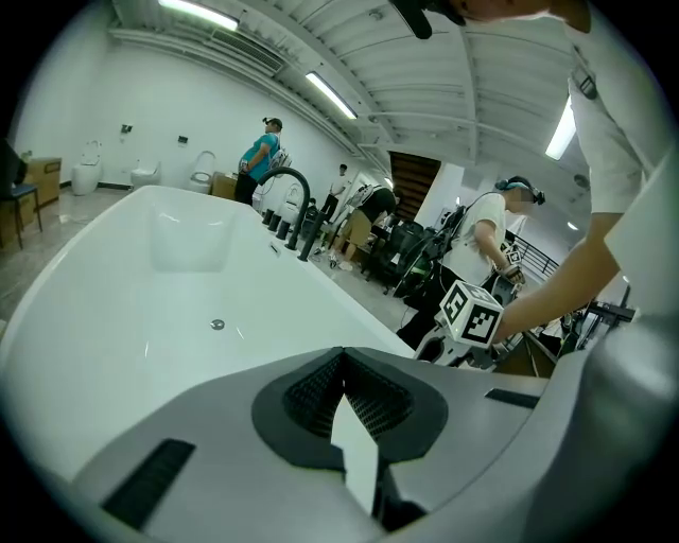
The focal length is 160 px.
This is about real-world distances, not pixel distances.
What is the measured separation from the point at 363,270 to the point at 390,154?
312.6 centimetres

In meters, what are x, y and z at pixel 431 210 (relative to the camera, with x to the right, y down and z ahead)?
(1.957, -1.337, 3.093)

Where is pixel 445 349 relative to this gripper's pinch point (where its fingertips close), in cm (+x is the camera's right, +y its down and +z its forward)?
(16.6, 7.6, 11.6)

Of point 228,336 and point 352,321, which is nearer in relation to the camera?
point 352,321

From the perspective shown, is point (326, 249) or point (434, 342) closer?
point (434, 342)

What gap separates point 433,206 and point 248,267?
3661 millimetres

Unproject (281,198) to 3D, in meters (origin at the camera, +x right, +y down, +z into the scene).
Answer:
(-1.379, -1.716, 3.445)

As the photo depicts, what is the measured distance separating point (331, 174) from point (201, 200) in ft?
13.007

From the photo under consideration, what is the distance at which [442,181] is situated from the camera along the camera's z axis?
110.69 inches

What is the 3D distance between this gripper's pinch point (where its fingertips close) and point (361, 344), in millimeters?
305

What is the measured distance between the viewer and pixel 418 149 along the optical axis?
8.457ft

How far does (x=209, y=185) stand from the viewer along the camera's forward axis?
2044 millimetres

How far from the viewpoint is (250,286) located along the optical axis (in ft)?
2.439

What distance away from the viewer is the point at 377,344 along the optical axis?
0.360 metres

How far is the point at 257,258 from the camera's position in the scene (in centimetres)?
73.0

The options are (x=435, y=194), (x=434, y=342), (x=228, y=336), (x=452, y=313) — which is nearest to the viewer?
(x=452, y=313)

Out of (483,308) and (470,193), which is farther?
(470,193)

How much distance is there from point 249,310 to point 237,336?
0.466 feet

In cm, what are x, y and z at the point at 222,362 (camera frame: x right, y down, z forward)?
(-46.6, 35.6, 50.0)

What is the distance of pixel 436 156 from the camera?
8.110 feet

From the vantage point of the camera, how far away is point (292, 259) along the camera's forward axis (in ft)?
1.878

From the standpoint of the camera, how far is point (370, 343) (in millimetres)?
369

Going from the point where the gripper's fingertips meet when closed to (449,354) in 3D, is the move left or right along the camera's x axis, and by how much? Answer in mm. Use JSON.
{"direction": "right", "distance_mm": 166}

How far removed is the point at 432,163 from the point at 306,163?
9.514 feet

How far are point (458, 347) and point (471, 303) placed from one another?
7.7cm

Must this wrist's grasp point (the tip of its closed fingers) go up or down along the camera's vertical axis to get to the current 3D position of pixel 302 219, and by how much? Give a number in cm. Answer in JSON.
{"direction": "up", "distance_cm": 25.6}

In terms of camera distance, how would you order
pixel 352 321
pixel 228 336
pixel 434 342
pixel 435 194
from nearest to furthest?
1. pixel 434 342
2. pixel 352 321
3. pixel 228 336
4. pixel 435 194
